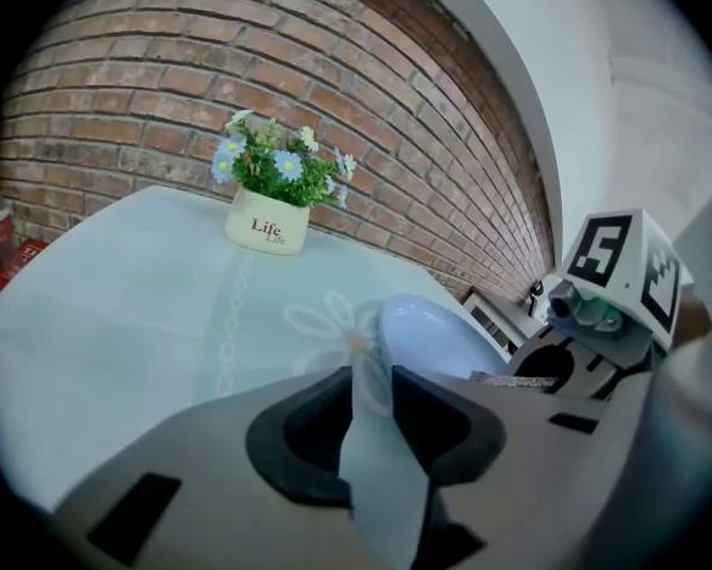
nearer item, the surface at (x=298, y=332) vs the surface at (x=411, y=267): the surface at (x=298, y=332)
Distance (the surface at (x=411, y=267), the surface at (x=405, y=220)): 150mm
the surface at (x=405, y=220) z distance from camera: 518mm
camera-to-surface at (x=420, y=320) distance: 279mm
the surface at (x=261, y=220) distance from lens: 221mm
Euclidean distance the surface at (x=234, y=147) to the surface at (x=420, y=320): 344mm
the surface at (x=465, y=254) / the surface at (x=261, y=220) distance: 789mm
